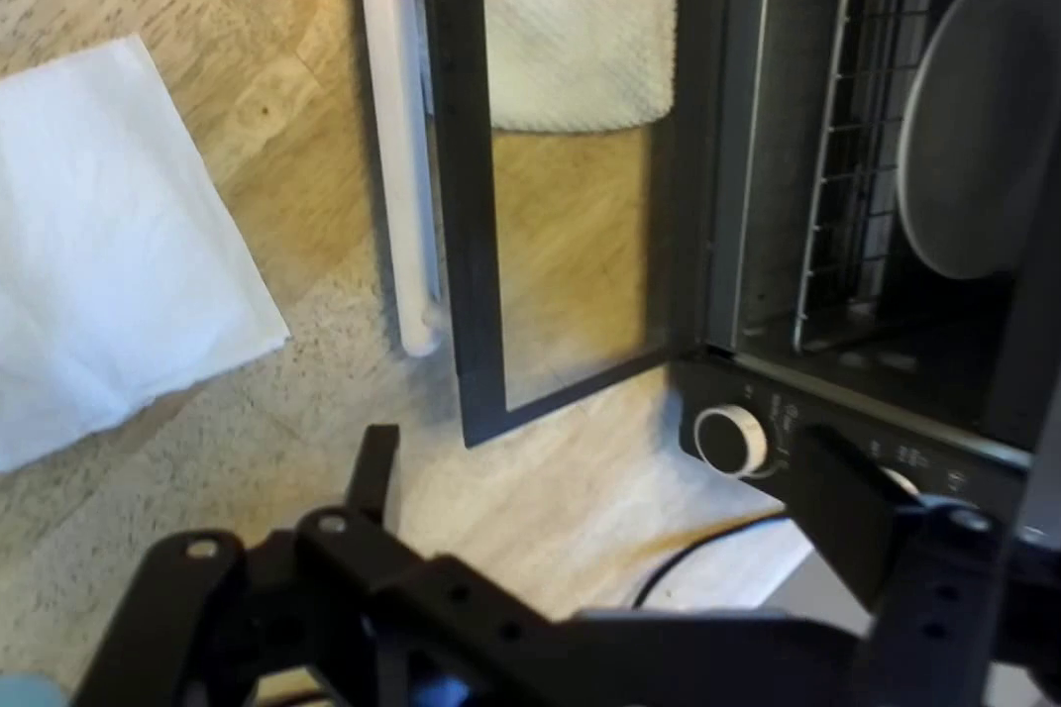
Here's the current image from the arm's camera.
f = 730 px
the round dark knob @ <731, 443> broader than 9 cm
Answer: No
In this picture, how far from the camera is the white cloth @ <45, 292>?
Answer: 30 cm
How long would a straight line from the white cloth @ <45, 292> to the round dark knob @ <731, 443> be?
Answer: 36 cm
